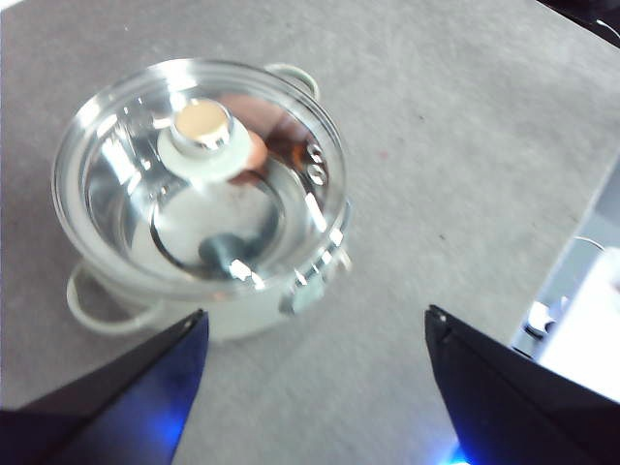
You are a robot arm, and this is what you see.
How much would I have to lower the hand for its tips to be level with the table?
0.326 metres

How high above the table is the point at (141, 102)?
0.131 metres

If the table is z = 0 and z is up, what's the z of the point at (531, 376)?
0.385 metres

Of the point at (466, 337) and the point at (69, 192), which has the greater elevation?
The point at (466, 337)

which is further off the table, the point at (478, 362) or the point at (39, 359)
The point at (478, 362)

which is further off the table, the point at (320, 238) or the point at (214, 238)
The point at (320, 238)

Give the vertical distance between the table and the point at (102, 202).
0.108 metres

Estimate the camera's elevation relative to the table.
0.456 metres

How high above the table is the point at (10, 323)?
0.000 metres

